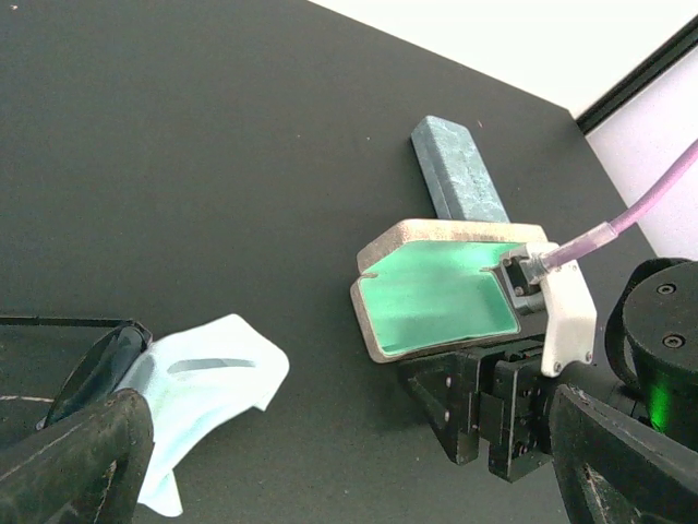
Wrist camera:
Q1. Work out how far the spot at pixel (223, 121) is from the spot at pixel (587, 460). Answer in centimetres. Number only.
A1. 35.9

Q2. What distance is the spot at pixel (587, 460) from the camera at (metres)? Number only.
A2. 0.082

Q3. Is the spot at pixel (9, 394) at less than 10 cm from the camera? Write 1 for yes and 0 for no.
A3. 0

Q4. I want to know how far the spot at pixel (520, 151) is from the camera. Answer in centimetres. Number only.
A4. 61.6

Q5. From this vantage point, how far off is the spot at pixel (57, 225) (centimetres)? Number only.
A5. 25.5

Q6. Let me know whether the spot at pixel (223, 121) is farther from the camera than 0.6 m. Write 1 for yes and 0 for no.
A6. 0

